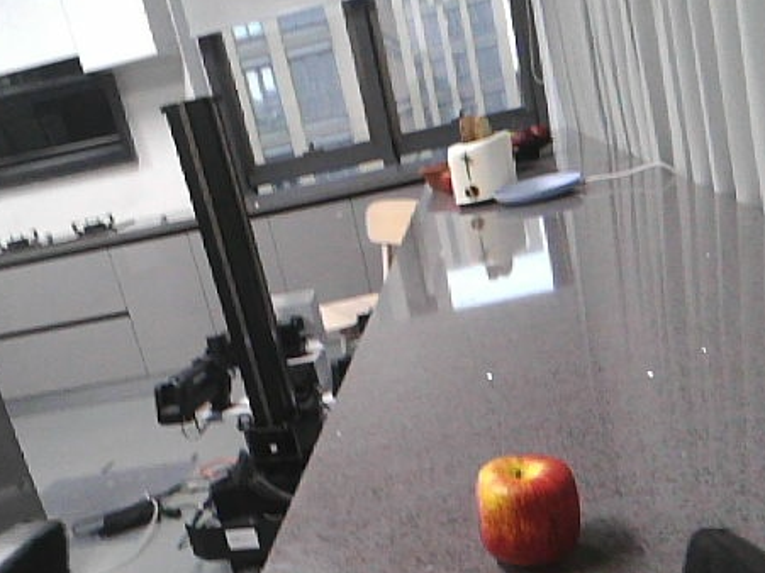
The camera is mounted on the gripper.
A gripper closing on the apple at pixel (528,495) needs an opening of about 0.063 metres.
